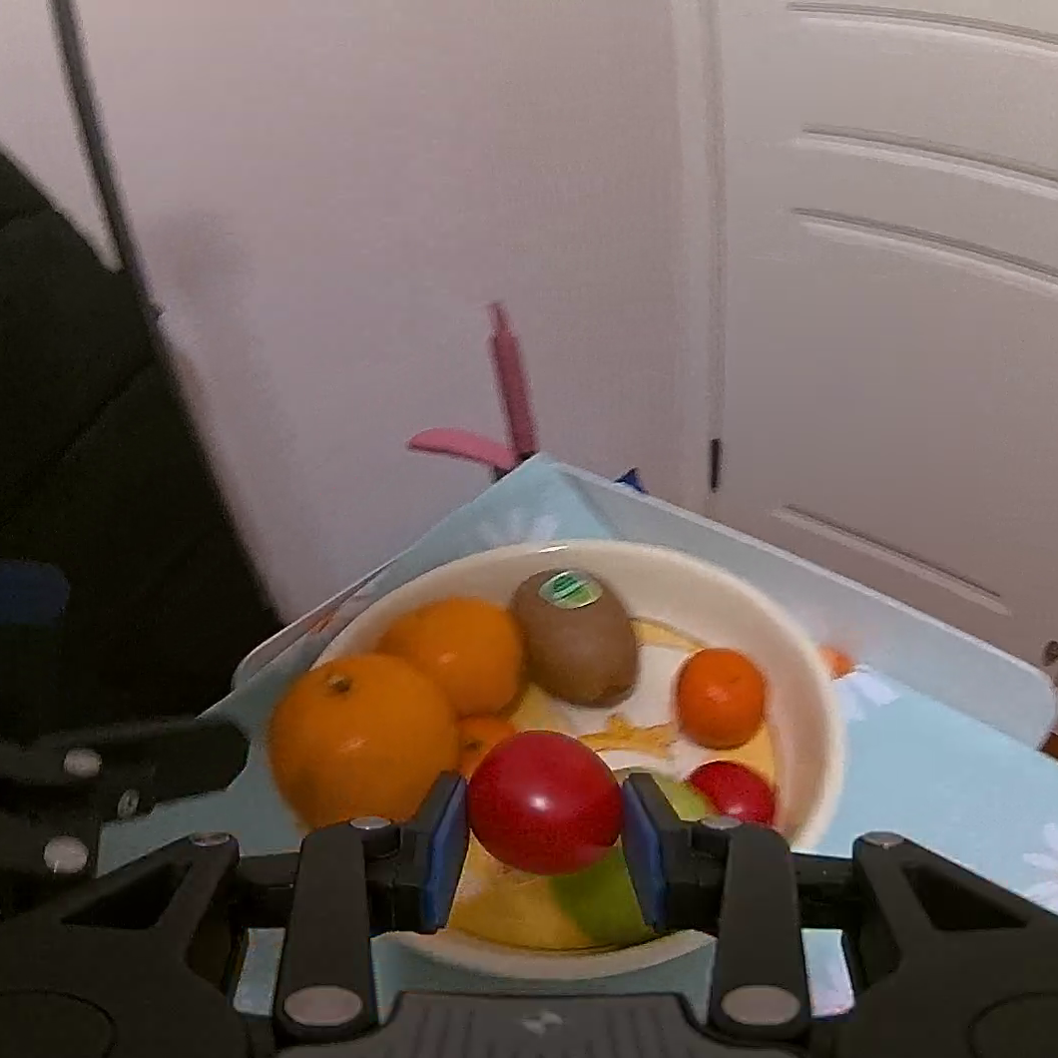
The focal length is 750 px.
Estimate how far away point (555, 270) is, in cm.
98.0
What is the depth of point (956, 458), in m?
1.041
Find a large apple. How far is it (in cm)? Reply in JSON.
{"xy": [542, 799], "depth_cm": 13.2}
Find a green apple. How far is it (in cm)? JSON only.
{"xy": [598, 894], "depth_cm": 20.2}
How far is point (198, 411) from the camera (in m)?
0.679
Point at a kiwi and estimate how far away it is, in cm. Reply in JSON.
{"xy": [581, 646], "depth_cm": 28.5}
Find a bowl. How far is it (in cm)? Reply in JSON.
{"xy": [687, 606], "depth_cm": 32.0}
